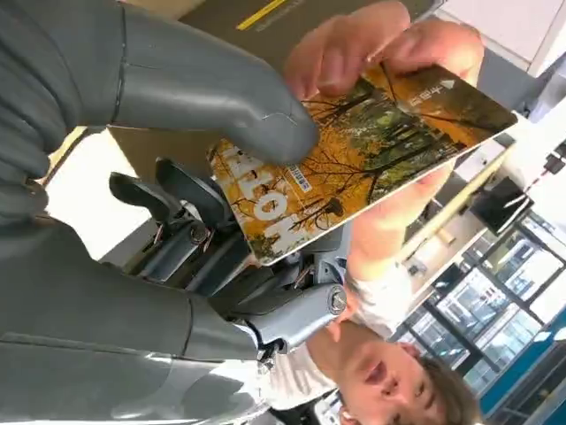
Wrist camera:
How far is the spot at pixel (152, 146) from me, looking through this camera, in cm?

About 27.7 centimeters.

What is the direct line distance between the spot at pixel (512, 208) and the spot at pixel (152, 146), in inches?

About 122.8 inches.

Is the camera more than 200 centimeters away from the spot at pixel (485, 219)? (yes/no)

Yes.

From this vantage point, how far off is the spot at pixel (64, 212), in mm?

About 491 millimeters.

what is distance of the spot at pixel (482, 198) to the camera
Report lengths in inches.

About 112.7 inches.

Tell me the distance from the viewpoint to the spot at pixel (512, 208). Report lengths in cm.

About 278.9 centimeters.

